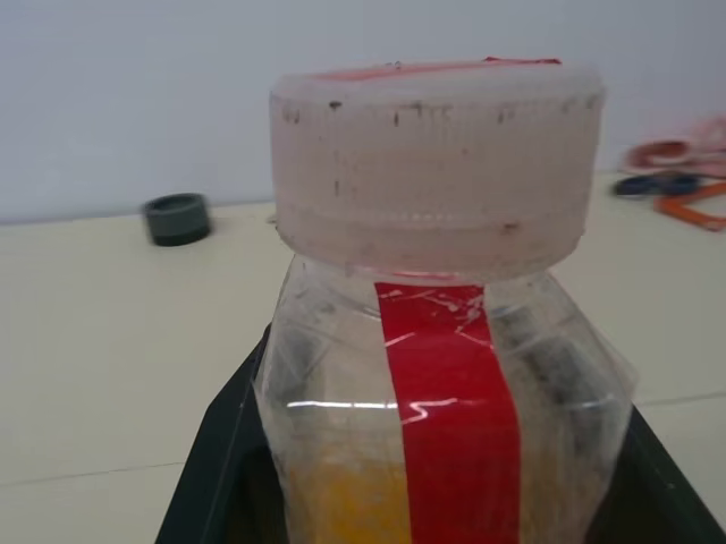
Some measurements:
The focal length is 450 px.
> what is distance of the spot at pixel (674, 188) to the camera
~46.1 centimetres.
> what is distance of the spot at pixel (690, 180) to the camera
~48.6 centimetres.
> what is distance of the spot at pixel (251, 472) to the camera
~6.2 centimetres.
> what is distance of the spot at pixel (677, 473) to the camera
~6.4 centimetres.
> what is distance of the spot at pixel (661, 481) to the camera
~6.3 centimetres.
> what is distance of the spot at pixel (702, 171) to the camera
~52.8 centimetres.
